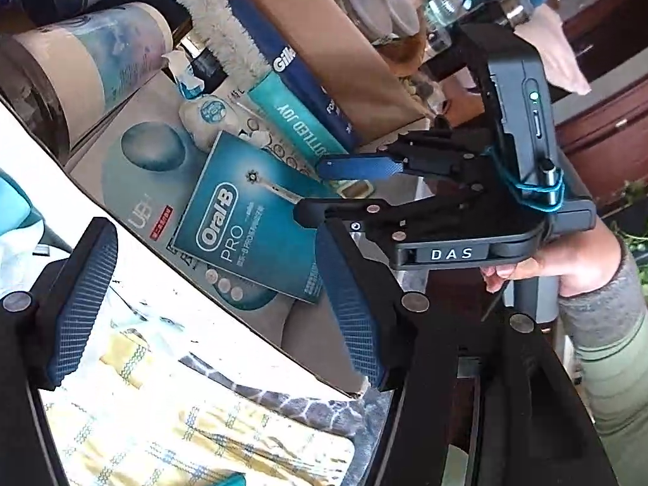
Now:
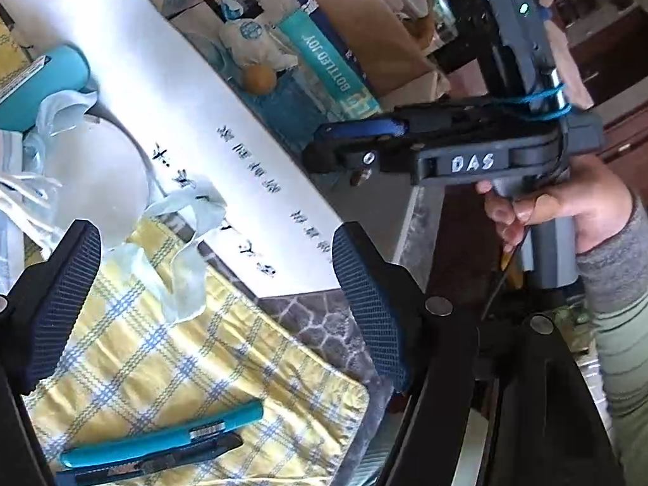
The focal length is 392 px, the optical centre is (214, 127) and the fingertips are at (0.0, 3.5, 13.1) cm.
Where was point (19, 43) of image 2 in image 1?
out of view
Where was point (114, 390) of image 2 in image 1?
[102, 484]
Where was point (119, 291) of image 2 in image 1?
[94, 404]
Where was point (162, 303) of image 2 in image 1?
[138, 406]
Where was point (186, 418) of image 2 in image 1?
out of view
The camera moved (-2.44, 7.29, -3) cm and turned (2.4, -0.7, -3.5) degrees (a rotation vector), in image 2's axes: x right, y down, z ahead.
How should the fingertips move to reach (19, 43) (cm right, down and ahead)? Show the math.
Same point in image 1: out of view, so can't triangulate
Depth by eye ≈ 23.3 cm
Right of the camera ≈ -13.0 cm
Down from the camera ≈ -5.6 cm
From the fingertips = (right, down, depth) - fingertips = (-13.0, -5.6, 23.3) - (0.0, 3.5, 13.1) = (-13.0, -9.1, 10.2) cm
Between the fingers? no
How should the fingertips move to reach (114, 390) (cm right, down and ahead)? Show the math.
Same point in image 1: (102, 484)
Lens distortion: too large to triangulate
Depth by eye ≈ 17.8 cm
Right of the camera ≈ -5.6 cm
Down from the camera ≈ 14.7 cm
From the fingertips = (right, down, depth) - fingertips = (-5.6, 14.7, 17.8) - (0.0, 3.5, 13.1) = (-5.6, 11.2, 4.7) cm
Between the fingers? no
